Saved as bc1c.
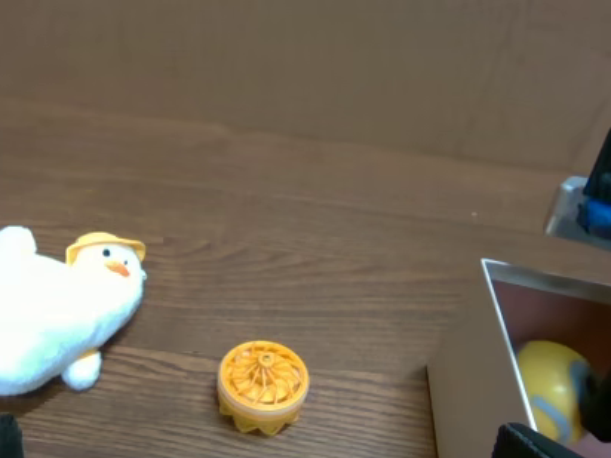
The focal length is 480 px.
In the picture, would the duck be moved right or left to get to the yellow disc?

Right.

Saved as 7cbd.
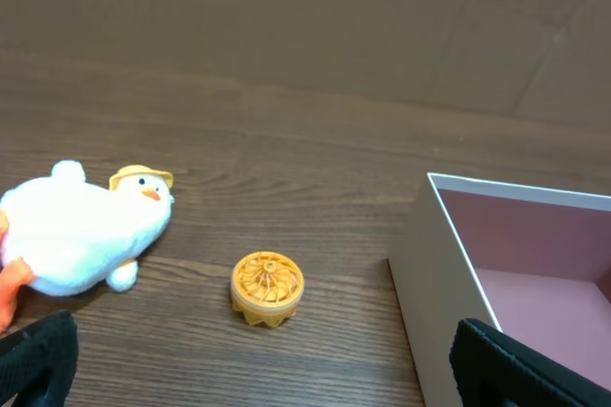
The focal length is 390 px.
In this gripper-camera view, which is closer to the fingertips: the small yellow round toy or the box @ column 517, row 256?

The small yellow round toy.

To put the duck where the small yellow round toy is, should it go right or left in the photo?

Right.

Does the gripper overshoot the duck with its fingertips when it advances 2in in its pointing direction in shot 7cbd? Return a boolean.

False

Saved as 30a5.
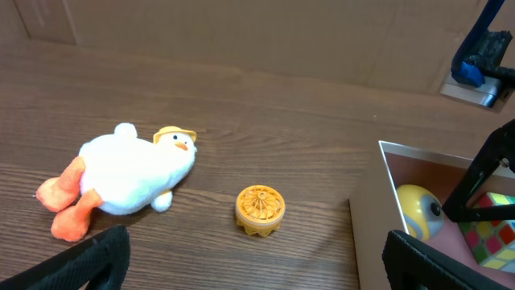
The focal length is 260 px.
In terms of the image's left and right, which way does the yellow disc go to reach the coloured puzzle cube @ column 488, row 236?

Right.

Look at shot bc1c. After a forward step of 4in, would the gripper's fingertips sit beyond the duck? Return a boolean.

False

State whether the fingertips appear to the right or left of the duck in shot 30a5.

Right.

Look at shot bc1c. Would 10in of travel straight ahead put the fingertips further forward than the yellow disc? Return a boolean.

True

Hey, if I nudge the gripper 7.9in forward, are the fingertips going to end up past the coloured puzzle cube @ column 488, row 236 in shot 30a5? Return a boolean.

True

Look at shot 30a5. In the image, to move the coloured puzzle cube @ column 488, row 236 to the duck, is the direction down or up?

Up.

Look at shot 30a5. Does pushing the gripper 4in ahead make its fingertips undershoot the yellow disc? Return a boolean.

True

